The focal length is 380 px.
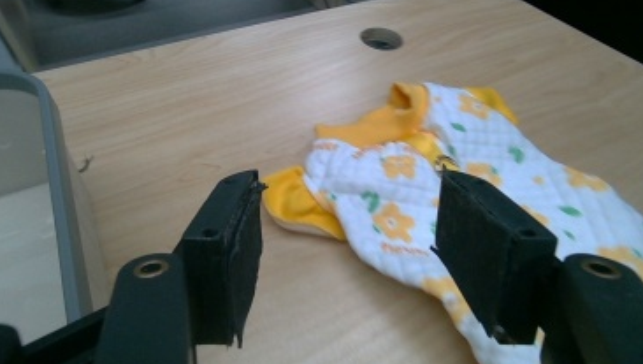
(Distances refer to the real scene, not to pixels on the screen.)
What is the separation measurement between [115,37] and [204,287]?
1553 millimetres

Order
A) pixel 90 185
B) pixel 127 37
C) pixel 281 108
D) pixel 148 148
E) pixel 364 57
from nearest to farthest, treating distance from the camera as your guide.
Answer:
pixel 90 185
pixel 148 148
pixel 281 108
pixel 364 57
pixel 127 37

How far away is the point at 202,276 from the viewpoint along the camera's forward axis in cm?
7.0

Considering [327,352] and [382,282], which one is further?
[382,282]

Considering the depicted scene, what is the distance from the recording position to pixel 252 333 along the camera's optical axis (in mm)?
211

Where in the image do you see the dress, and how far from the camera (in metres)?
(527,159), 0.303 metres

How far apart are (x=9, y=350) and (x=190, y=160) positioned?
246mm

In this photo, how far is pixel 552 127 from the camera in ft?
1.15

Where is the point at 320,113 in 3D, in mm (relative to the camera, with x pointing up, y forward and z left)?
(60, 336, 1)

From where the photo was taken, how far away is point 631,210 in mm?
264

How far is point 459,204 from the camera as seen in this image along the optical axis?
9.0cm

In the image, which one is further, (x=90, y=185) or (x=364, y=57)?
(x=364, y=57)

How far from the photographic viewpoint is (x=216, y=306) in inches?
2.81

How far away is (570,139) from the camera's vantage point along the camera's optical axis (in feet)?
1.12

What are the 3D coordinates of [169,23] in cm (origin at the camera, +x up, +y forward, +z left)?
(60.3, 141.5, 58.0)

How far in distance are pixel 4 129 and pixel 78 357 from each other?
23.0 centimetres

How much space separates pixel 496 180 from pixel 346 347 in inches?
6.64

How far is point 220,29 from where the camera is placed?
1.42 metres
